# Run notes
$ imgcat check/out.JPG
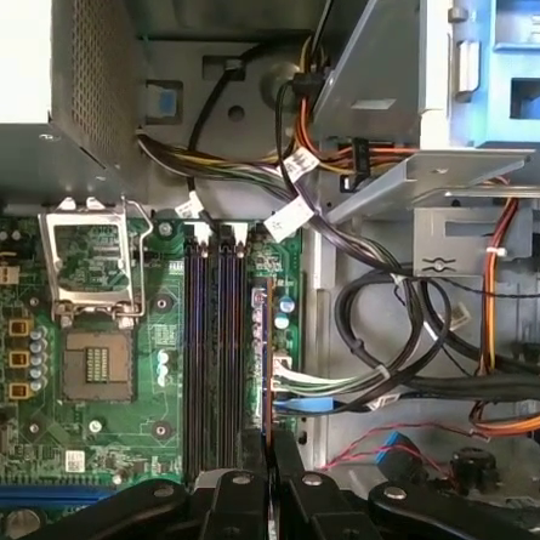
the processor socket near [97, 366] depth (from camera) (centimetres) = 28
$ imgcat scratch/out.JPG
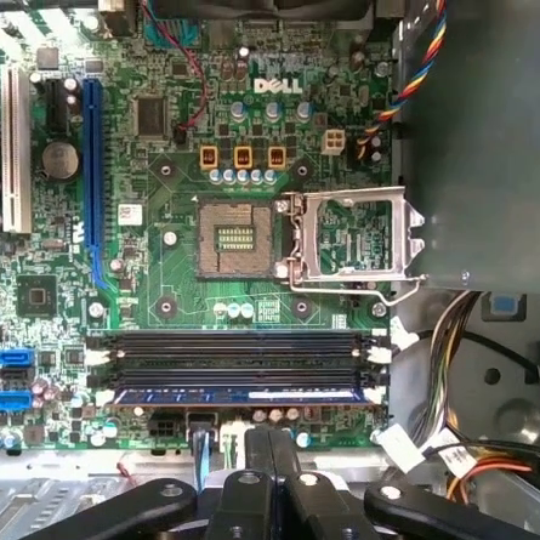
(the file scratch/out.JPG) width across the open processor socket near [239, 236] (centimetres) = 4
